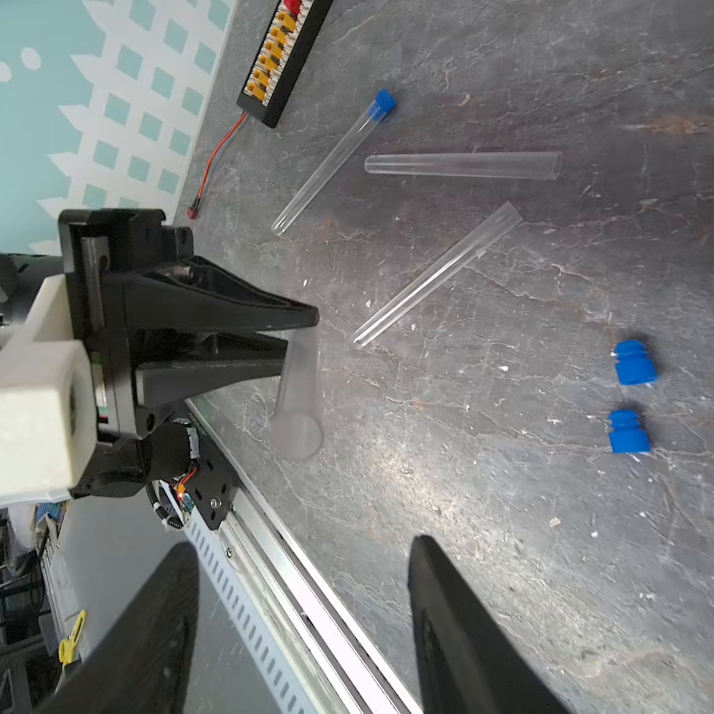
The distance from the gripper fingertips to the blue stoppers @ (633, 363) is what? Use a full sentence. The distance separating the blue stoppers @ (633, 363) from the fingertips is 21.1 centimetres.
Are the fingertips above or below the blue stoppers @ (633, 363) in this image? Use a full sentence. In the image, the fingertips are below the blue stoppers @ (633, 363).
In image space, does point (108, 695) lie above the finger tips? No.
